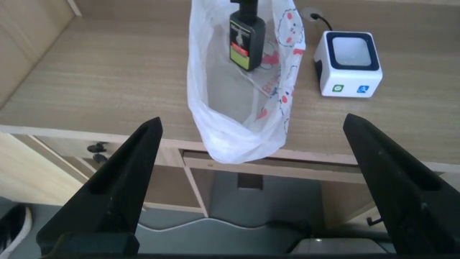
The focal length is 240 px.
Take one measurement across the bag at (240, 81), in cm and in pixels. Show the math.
Actual size ≈ 15.9 cm
Endpoints: (187, 81), (295, 81)
Size in pixels = 295 - 187 = 108 px
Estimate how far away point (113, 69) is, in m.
0.484
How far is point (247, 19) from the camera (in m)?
0.400
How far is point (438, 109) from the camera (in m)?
0.435
